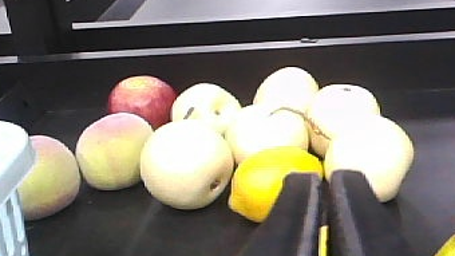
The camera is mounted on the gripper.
**I need the width of the apple near (x=186, y=160). I need it in centimeters.**
8.1

